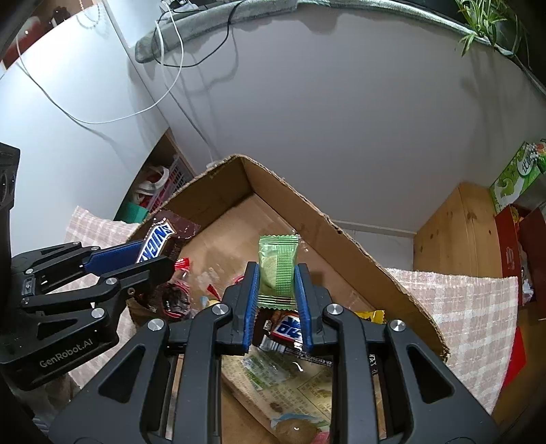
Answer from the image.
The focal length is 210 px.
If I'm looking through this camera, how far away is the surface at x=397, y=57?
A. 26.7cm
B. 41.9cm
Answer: A. 26.7cm
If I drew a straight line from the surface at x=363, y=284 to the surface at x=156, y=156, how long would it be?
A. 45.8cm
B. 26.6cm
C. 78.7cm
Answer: C. 78.7cm
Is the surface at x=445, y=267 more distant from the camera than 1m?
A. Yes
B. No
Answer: B. No
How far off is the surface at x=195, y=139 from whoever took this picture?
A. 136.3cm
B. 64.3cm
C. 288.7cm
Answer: B. 64.3cm
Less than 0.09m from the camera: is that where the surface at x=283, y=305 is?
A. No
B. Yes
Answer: A. No
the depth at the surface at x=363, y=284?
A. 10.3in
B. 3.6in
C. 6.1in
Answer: C. 6.1in
